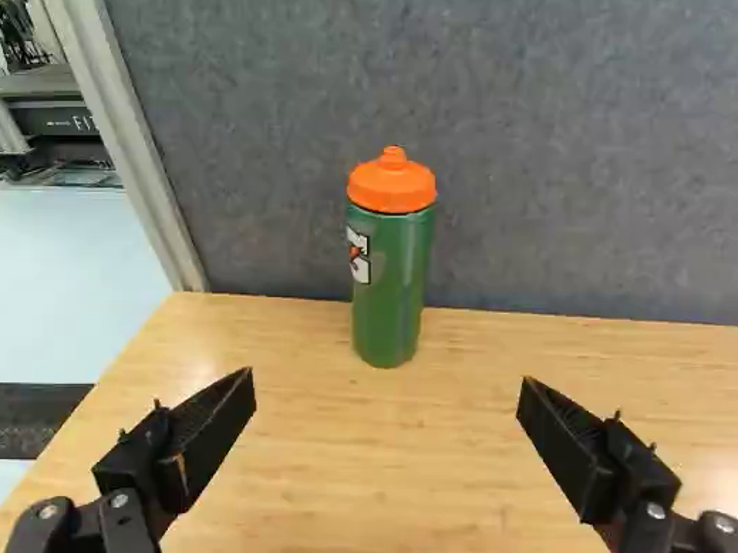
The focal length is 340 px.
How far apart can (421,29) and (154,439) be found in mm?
347

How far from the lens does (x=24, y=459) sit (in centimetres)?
96.0

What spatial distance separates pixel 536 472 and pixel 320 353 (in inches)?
9.70

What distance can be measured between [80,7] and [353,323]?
1.193 feet

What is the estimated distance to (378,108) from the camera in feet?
1.126

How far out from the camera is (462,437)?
11.97 inches

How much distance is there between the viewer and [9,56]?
15.183 feet

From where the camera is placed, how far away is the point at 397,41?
310 millimetres

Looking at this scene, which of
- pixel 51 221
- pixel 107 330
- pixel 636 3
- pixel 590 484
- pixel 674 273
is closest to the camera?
pixel 590 484

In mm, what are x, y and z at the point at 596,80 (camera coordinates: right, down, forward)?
(205, -177, 309)

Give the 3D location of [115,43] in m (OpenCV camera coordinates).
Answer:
(-0.229, -0.210, 0.330)

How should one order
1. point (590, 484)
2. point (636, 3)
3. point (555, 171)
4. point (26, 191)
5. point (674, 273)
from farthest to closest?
point (26, 191), point (674, 273), point (555, 171), point (636, 3), point (590, 484)

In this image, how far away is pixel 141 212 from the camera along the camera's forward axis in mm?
411

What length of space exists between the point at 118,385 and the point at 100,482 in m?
0.312

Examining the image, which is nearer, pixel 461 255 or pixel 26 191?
pixel 461 255

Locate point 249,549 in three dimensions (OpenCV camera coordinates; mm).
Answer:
(-88, 201, 237)

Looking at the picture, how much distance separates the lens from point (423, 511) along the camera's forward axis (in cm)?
25.5

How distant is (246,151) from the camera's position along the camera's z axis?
1.247 feet

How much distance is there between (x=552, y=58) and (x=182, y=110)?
1.159 feet

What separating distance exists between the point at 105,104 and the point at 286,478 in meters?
0.390

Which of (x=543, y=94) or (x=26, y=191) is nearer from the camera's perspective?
(x=543, y=94)

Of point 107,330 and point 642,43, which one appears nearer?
point 642,43

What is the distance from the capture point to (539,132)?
33.9cm
